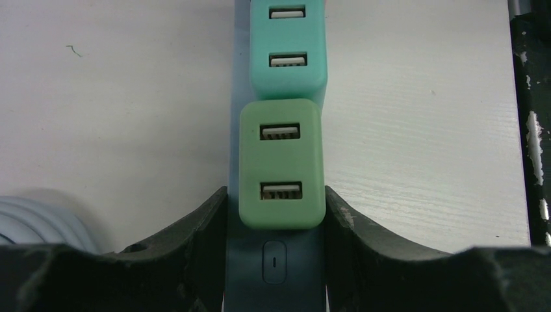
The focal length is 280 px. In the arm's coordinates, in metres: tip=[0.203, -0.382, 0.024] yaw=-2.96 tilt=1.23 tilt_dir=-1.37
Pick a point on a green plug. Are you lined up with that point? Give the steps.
Green plug: pixel (282, 163)
Going straight down, the gripper lands at: (276, 192)
Error right in the image ≈ 0.008 m
Error up in the image ≈ -0.007 m (as if seen from straight overhead; perspective puts the point's pixel above the landing spot)
Image right, in the arm's axes = (cos(yaw), sin(yaw)) = (cos(-2.96), sin(-2.96)) = (-0.984, -0.181)
Image up, in the arm's axes = (-sin(yaw), cos(yaw)) = (0.181, -0.984)
Move = error right × image right + error up × image up = 0.008 × (-0.984, -0.181) + (-0.007) × (0.181, -0.984) = (-0.009, 0.005) m
Target = tip + move = (0.203, -0.382) + (-0.009, 0.005) = (0.194, -0.377) m
Distance to move = √((-0.009)² + 0.005²) = 0.010 m
Lined up (within 0.02 m)? 0.010 < 0.02, so yes
